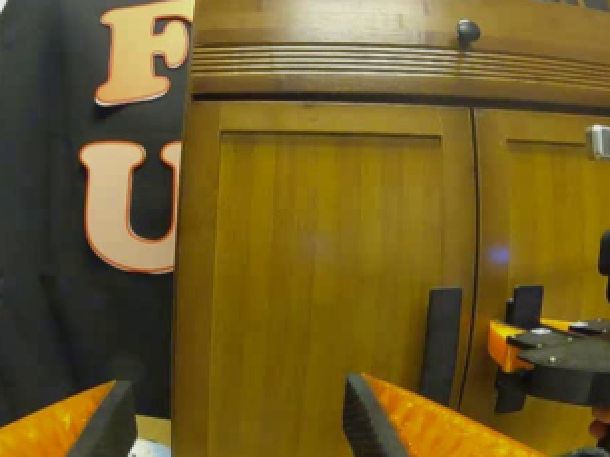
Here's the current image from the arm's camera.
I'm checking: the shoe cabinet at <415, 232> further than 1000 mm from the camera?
No
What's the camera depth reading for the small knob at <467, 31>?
395 mm
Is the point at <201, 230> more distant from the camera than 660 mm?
No
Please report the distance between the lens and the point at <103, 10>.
940 mm
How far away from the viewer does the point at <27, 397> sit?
862 mm
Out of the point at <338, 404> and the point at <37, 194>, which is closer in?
The point at <338, 404>
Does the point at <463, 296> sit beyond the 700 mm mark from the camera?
No
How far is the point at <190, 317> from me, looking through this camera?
399 mm
